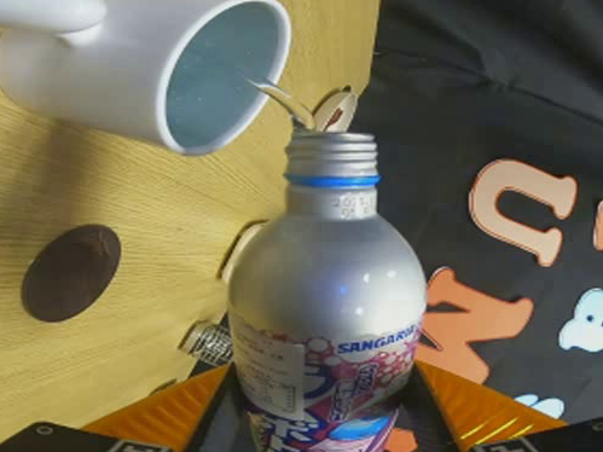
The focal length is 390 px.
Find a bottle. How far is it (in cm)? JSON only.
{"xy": [326, 289], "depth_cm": 10.4}
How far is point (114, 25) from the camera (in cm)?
8.6
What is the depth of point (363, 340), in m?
0.106
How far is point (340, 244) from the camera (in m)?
0.110
